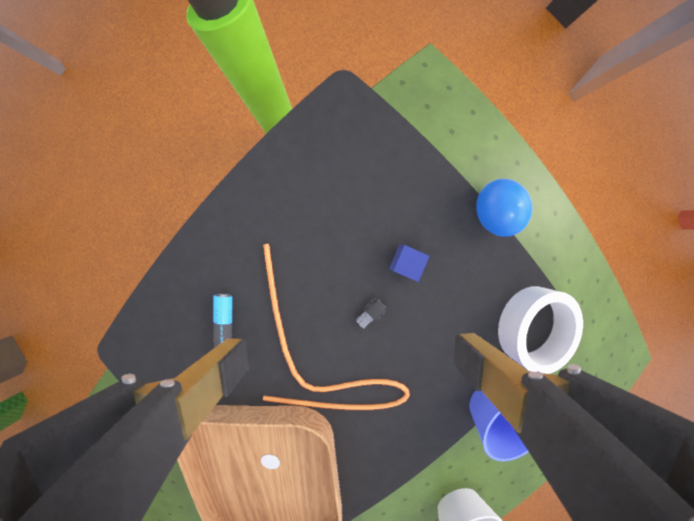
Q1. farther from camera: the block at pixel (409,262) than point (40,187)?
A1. No

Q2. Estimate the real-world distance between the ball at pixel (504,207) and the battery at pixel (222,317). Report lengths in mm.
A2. Around 313 mm, point to point.

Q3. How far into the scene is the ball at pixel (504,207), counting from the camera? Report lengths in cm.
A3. Close to 29.3 cm.

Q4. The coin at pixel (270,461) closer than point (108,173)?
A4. Yes

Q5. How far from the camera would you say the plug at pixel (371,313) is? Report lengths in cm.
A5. Roughly 34.0 cm.

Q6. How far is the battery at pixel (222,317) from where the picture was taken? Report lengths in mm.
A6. About 331 mm from the camera.

